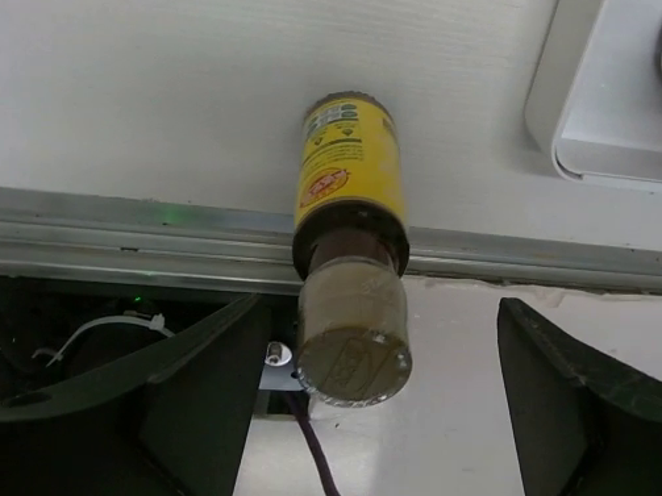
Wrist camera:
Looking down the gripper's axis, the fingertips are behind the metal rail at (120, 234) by 9.9 centimetres.
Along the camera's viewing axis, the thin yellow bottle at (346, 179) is 16.5 centimetres out.
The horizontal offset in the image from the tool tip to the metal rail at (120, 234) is 14.6 centimetres left.
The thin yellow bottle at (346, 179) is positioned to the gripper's left.
